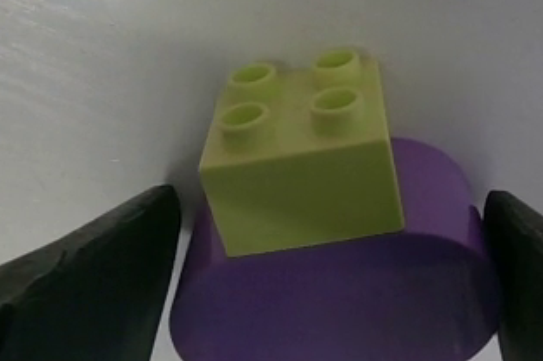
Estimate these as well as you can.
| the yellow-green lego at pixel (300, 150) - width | 3.1 cm. |
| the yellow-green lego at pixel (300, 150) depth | 11.0 cm. |
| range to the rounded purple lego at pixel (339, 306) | 12.4 cm. |
